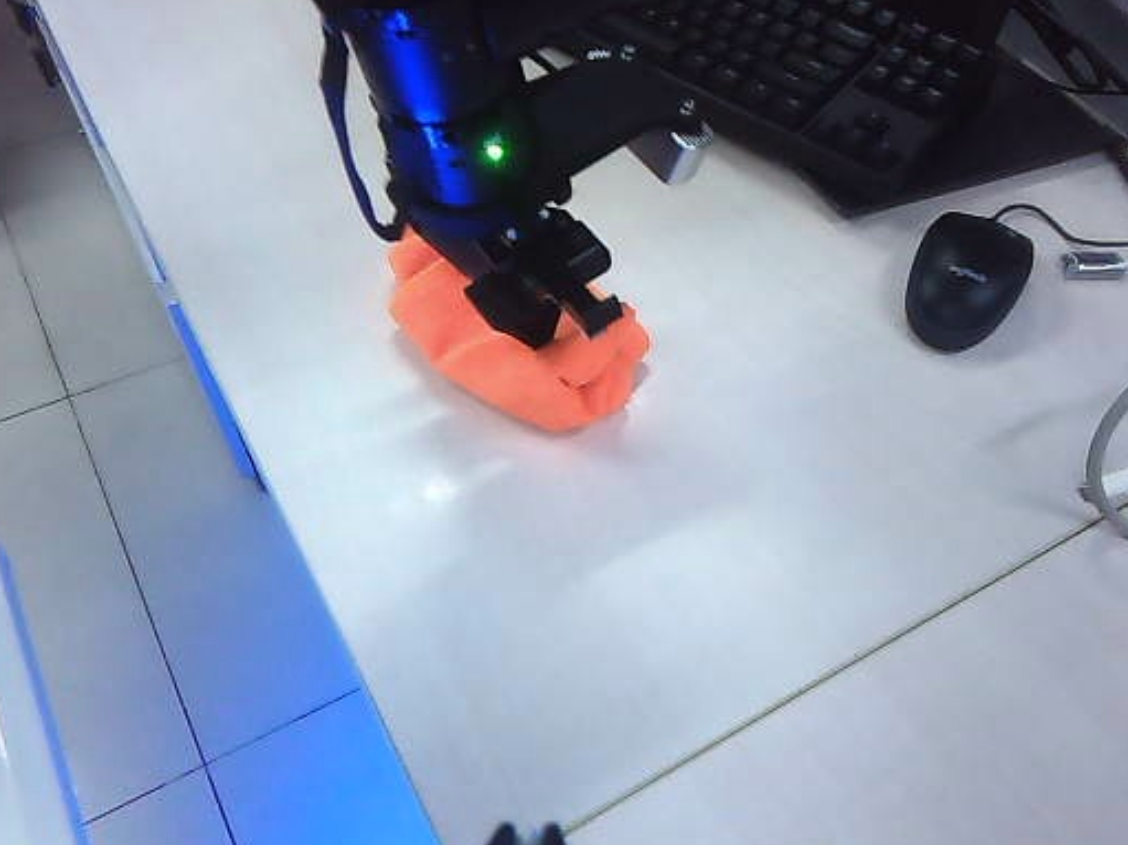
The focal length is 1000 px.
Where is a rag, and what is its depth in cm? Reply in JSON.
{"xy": [541, 376], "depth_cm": 47.7}
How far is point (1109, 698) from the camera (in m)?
0.441
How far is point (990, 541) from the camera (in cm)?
48.6
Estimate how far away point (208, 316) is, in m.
0.541
